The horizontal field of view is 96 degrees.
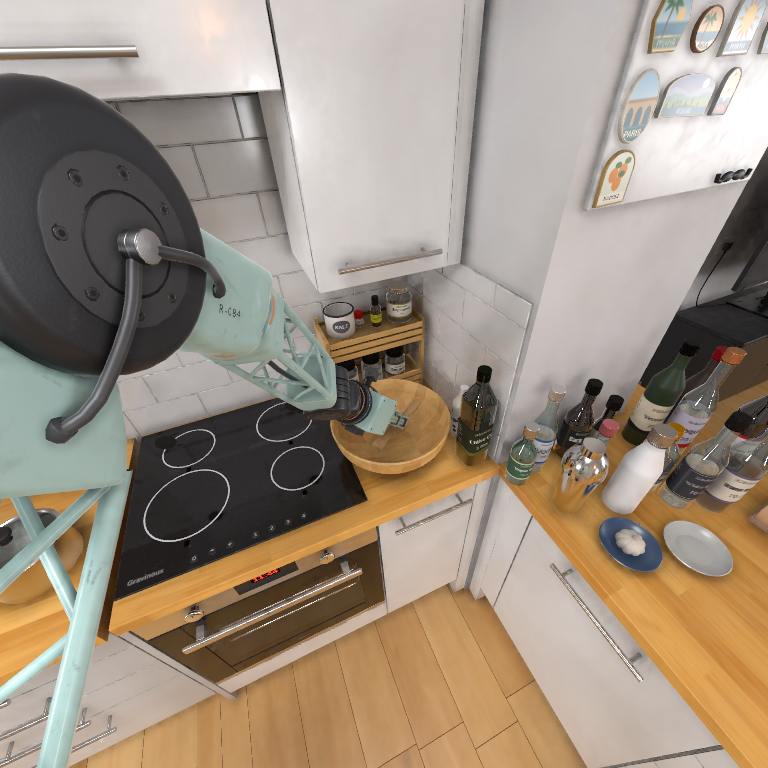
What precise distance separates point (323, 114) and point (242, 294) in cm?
48.5

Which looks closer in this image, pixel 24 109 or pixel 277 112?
pixel 24 109

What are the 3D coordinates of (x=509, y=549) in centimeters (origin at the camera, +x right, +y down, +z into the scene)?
(40.0, 52.7, 110.3)

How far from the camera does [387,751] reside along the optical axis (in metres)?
1.186

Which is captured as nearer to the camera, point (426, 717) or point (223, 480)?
point (223, 480)

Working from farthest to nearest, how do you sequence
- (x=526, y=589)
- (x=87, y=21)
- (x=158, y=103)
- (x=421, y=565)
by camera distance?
1. (x=421, y=565)
2. (x=526, y=589)
3. (x=158, y=103)
4. (x=87, y=21)

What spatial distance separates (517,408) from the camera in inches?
33.56

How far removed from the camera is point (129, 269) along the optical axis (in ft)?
0.503

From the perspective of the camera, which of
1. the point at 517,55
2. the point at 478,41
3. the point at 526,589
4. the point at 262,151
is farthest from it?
the point at 526,589

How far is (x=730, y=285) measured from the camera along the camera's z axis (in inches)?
81.94

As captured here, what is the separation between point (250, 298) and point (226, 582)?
74.9 cm

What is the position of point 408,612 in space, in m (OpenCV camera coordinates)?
(0.106, 0.992, 1.503)

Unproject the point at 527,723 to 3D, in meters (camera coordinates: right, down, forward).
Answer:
(0.507, 1.199, 1.222)

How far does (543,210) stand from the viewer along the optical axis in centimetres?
59.8

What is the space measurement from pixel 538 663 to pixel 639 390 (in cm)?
97.2

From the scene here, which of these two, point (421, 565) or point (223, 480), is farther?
point (421, 565)

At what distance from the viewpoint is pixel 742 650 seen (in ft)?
2.092

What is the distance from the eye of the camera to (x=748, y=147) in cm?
62.7

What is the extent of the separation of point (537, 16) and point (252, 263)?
0.598 m

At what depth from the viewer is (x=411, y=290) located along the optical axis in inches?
46.19

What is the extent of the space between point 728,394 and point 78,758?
333.6 centimetres

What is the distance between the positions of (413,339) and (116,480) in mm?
1000

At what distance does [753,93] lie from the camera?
56.0 cm
